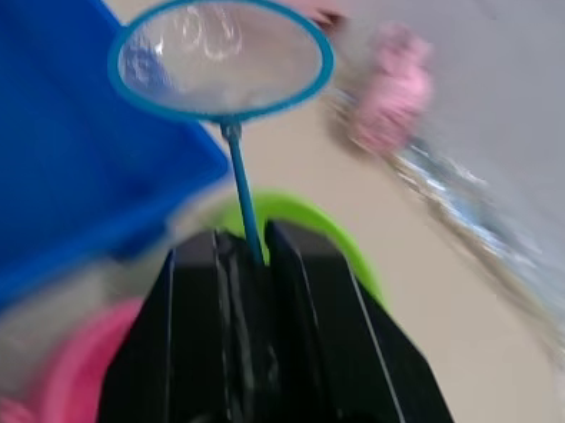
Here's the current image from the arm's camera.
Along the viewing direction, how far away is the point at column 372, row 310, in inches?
roughly 2.7 inches

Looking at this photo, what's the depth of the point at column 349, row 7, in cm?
roughly 62.7 centimeters

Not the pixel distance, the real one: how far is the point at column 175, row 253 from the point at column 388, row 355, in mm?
roughly 31 millimeters

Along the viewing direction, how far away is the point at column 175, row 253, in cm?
roughly 7.7 centimeters

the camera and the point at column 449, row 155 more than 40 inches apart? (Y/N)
N

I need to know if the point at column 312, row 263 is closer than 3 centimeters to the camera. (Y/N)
N

